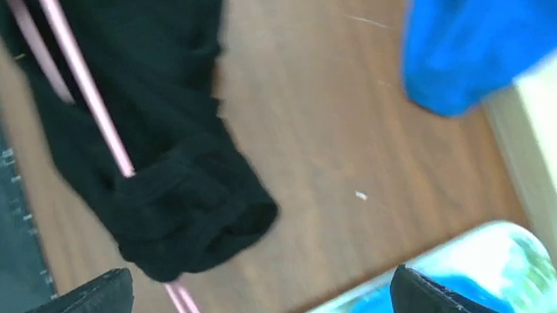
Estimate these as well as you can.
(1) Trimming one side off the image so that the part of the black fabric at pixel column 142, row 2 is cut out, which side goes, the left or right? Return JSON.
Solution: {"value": "left"}
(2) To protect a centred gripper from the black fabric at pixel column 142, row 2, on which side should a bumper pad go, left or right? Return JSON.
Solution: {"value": "left"}
